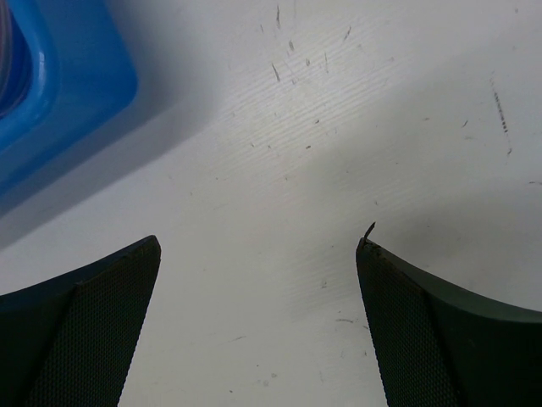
the blue plastic bin at (83, 80) offset left or right of the gripper: Left: 13.8 centimetres
approach-axis distance from the jaw tips to the blue plastic bin at (83, 80): 15.2 centimetres
